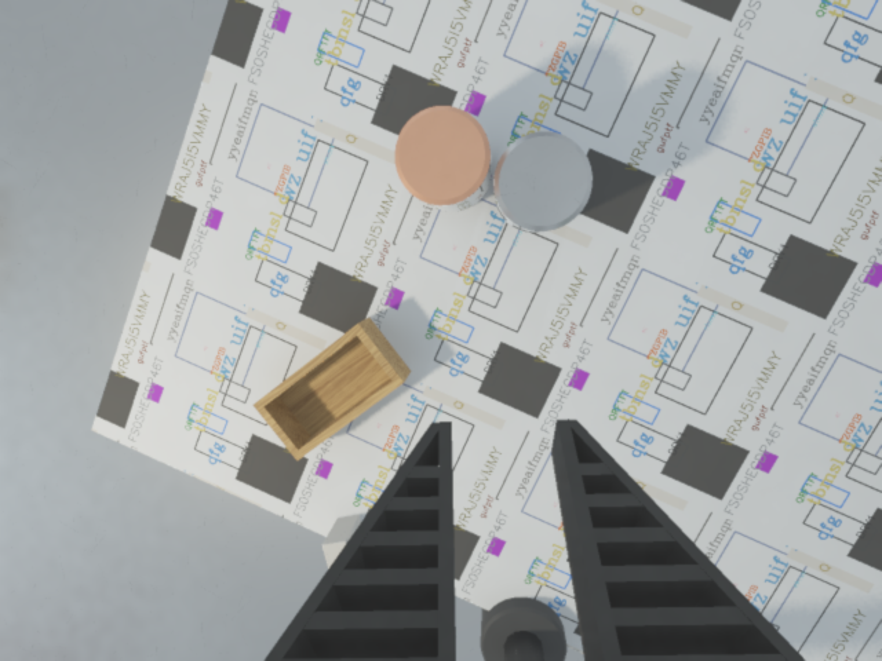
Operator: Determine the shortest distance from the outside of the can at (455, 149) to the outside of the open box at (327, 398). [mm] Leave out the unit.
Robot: 126
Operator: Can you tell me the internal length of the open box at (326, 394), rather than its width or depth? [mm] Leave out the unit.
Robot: 118
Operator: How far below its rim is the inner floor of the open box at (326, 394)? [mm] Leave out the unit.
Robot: 39
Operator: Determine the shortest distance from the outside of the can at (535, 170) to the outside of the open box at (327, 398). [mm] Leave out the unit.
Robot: 163
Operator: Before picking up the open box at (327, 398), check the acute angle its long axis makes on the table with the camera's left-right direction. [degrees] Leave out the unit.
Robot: 37
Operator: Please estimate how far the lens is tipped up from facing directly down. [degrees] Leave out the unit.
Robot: 11
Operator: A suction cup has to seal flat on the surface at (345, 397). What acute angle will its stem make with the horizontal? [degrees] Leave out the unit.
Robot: 90
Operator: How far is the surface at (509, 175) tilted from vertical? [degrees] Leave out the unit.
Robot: 90
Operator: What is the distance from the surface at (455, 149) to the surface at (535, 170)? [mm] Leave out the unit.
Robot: 62
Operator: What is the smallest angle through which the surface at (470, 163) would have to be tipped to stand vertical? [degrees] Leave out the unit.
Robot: 90
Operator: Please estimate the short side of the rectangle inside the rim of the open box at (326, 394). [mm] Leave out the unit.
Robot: 54
